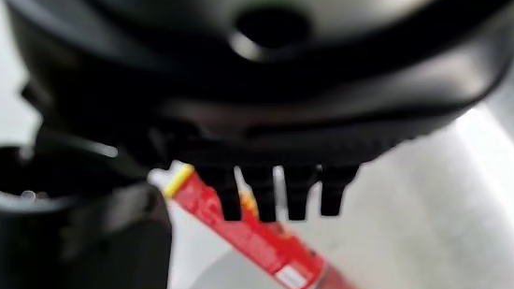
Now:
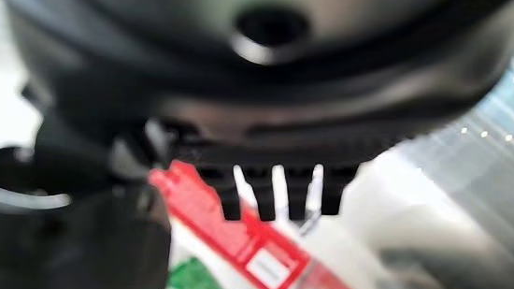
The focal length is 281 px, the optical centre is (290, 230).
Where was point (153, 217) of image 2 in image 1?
on the gripper
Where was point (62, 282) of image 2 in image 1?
on the gripper
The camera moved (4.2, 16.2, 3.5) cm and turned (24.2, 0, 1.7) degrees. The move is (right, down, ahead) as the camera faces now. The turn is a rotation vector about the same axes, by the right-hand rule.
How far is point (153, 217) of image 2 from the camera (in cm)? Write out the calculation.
In image 1: it moves with the camera, so can't triangulate
Estimated depth ~ 7.1 cm
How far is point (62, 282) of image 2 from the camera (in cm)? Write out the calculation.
In image 1: it moves with the camera, so can't triangulate
Estimated depth ~ 5.4 cm
